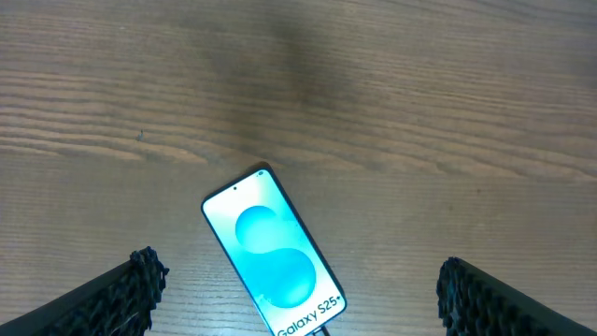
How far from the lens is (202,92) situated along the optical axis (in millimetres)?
309

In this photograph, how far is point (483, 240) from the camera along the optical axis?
0.32 metres

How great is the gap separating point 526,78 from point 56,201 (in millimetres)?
517

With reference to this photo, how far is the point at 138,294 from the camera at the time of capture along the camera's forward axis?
0.293ft

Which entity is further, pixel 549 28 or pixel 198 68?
pixel 549 28

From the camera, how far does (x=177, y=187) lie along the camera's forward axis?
293 mm

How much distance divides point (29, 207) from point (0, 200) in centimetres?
2.5

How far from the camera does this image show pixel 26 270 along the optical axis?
269mm

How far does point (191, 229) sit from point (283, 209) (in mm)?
89

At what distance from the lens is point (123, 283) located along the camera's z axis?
0.268ft

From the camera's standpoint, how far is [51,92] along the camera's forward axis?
0.29 meters

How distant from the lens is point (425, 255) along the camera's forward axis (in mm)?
309

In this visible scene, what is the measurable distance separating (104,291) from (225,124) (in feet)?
0.81

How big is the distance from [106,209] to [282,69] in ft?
0.72

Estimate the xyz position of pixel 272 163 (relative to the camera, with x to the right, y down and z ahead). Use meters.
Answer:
(-0.026, -0.005, 0.306)

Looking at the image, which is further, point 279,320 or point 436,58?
point 436,58

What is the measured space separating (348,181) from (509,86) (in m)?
0.23

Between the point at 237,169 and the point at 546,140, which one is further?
the point at 546,140

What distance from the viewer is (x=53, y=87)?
29.4cm

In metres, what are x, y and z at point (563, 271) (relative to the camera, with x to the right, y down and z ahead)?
(0.287, 0.112, 0.323)

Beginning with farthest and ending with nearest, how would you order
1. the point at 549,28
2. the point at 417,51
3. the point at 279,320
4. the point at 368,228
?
the point at 549,28, the point at 417,51, the point at 368,228, the point at 279,320

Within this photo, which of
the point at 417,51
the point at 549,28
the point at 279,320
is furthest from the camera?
the point at 549,28

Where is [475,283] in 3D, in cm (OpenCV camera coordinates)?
(4.7, 3.1, 8.0)
